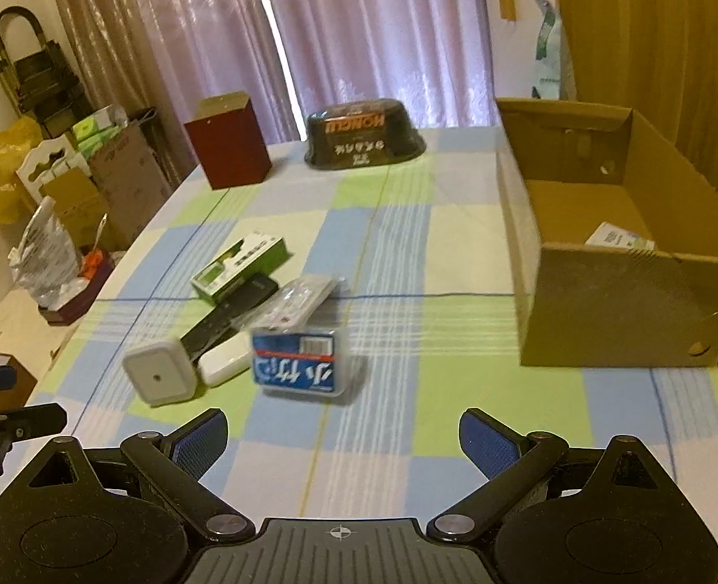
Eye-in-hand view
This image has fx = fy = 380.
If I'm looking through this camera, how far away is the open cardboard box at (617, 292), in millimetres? Estimated at 232 mm.
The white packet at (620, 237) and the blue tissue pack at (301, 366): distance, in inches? Looks like 13.5 in.
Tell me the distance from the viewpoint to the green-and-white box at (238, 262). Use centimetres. Close to 44.0 cm.
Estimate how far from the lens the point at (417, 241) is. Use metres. Around 0.457 m.
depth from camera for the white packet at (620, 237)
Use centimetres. Its depth is about 34.1 cm.
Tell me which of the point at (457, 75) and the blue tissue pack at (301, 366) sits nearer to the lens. The blue tissue pack at (301, 366).
